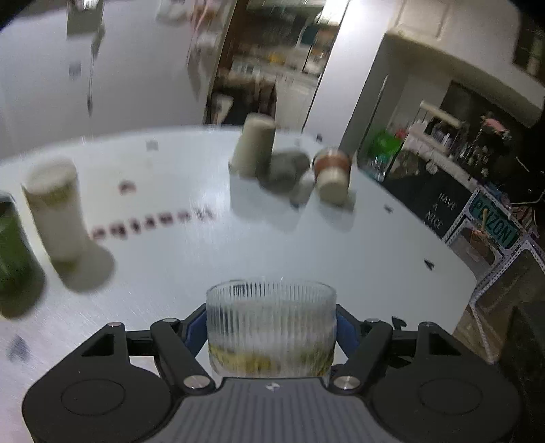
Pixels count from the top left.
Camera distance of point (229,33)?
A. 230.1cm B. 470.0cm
A. 230.1cm

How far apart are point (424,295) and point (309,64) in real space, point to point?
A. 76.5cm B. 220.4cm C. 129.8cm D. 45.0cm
B. 220.4cm

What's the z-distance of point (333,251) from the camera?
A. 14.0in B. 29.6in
A. 14.0in

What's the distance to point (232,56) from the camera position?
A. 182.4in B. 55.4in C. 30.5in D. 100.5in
D. 100.5in

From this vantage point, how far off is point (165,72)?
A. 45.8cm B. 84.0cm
B. 84.0cm

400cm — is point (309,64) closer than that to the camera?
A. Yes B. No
A. Yes

